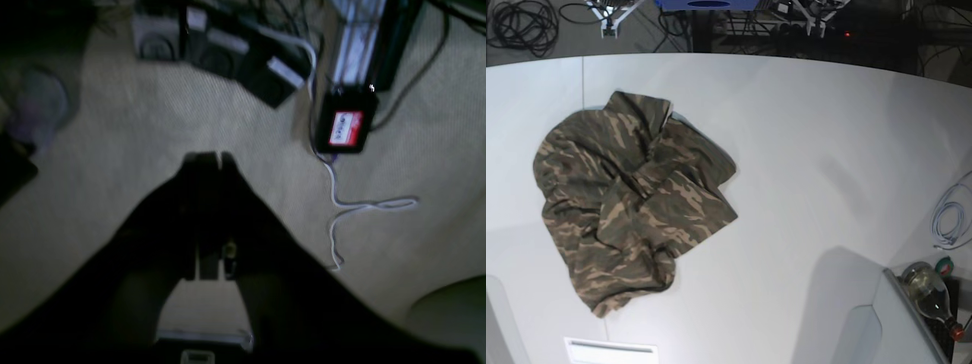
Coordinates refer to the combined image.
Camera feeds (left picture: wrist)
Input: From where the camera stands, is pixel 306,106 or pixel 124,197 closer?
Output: pixel 306,106
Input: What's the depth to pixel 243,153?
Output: 11.0 inches
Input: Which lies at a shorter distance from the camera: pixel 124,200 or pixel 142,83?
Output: pixel 142,83
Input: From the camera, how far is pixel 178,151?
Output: 10.7 inches
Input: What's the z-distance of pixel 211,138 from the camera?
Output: 10.6 inches
